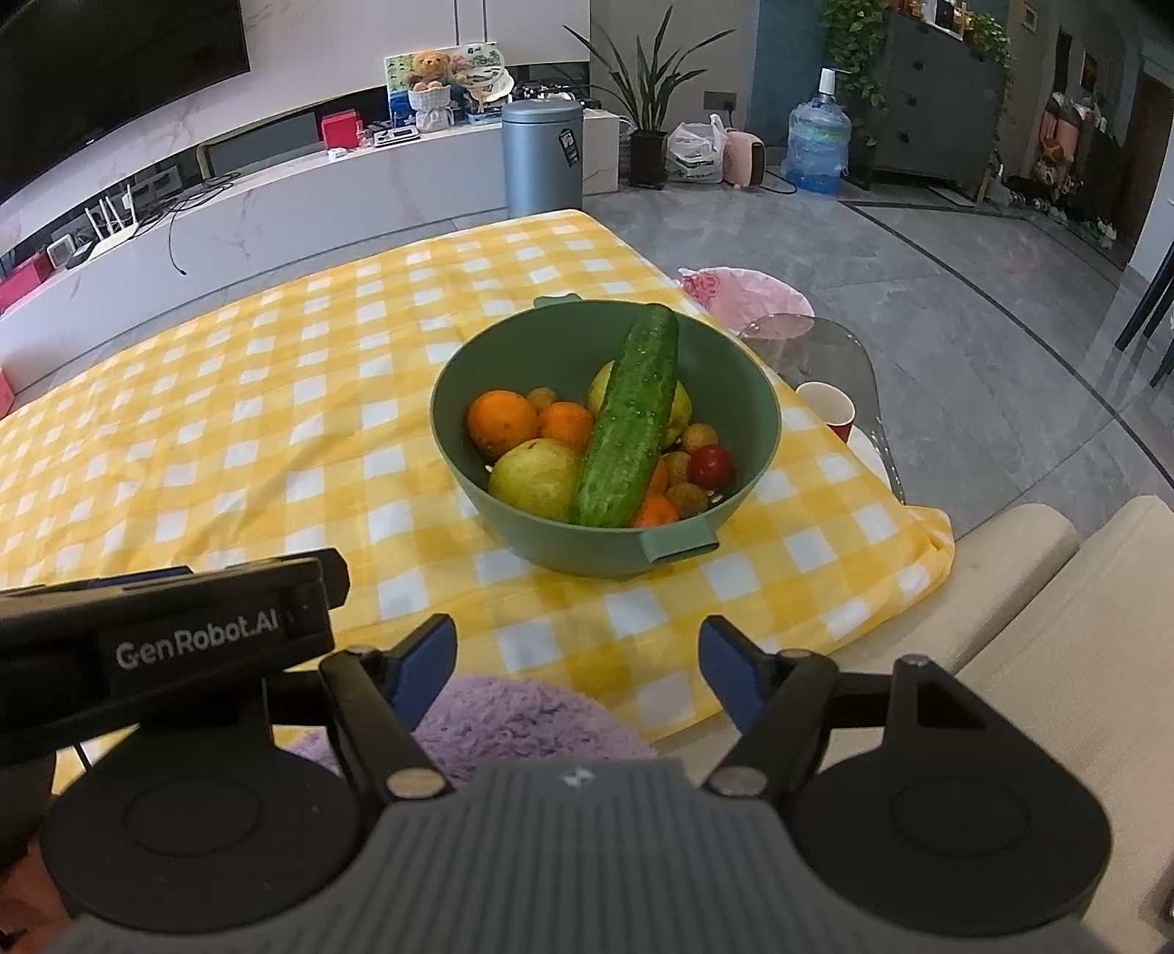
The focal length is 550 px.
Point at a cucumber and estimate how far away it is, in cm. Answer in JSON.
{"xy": [631, 417], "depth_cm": 27.9}
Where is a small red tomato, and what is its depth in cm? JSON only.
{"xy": [712, 464], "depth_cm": 32.5}
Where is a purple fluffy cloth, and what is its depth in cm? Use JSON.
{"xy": [513, 720], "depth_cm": 18.6}
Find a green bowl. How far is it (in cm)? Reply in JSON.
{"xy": [470, 368], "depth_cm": 33.3}
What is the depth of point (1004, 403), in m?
1.064
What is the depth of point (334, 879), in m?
0.040
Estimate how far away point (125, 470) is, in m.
0.372
